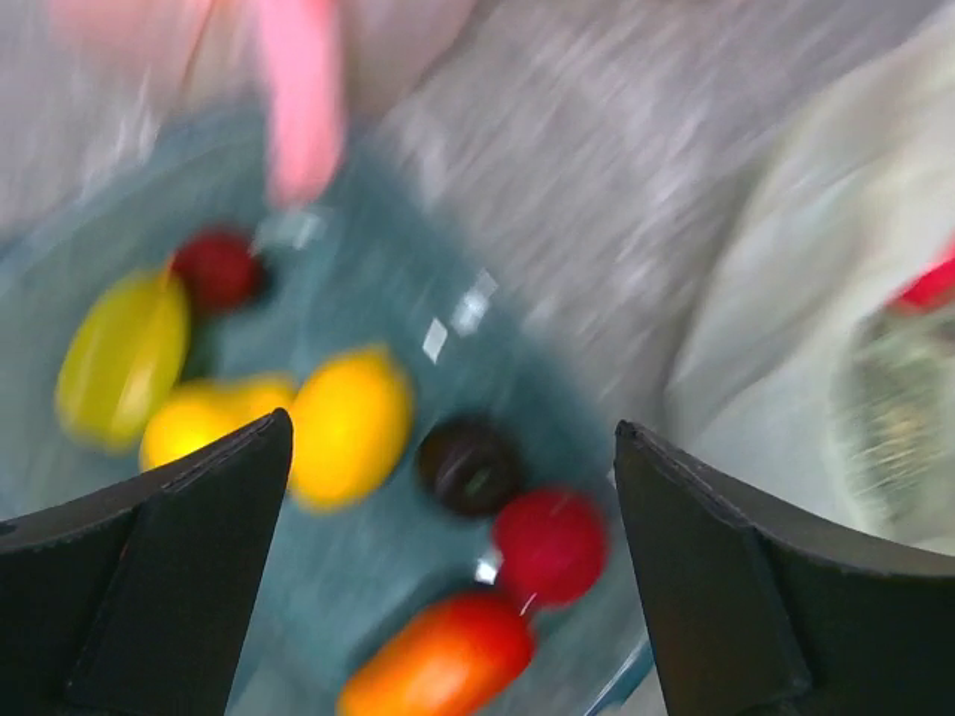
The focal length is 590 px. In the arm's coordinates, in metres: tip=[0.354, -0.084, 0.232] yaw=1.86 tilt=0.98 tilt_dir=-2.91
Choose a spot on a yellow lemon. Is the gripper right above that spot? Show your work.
Yellow lemon: pixel (351, 425)
Spot straight below the gripper: (436, 423)
Gap right in the picture: about -0.045 m
Gap up in the picture: about -0.001 m
Picture right, in the arm's axes = (cos(yaw), sin(yaw)) = (cos(1.86), sin(1.86)) = (-0.285, 0.958)
Picture up, in the arm's axes = (-sin(yaw), cos(yaw)) = (-0.958, -0.285)
Move = gap right * picture right + gap up * picture up = -0.045 * (-0.285, 0.958) + (-0.001) * (-0.958, -0.285) = (0.014, -0.043) m
Goal = tip + move = (0.354, -0.084) + (0.014, -0.043) = (0.368, -0.127) m
Length of the move = sqrt(0.014^2 + (-0.043)^2) = 0.045 m
Lined up (within 0.02 m)? 0.045 >= 0.02, so no
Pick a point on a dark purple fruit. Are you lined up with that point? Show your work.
Dark purple fruit: pixel (467, 467)
Spot straight below the gripper: (436, 423)
Gap right in the picture: about 0.016 m
Gap up in the picture: about -0.023 m
Picture right, in the arm's axes = (cos(yaw), sin(yaw)) = (cos(1.86), sin(1.86)) = (-0.285, 0.958)
Picture up, in the arm's axes = (-sin(yaw), cos(yaw)) = (-0.958, -0.285)
Move = gap right * picture right + gap up * picture up = 0.016 * (-0.285, 0.958) + (-0.023) * (-0.958, -0.285) = (0.017, 0.022) m
Goal = tip + move = (0.354, -0.084) + (0.017, 0.022) = (0.371, -0.062) m
Length of the move = sqrt(0.017^2 + 0.022^2) = 0.028 m
Lined up (within 0.02 m)? 0.028 >= 0.02, so no
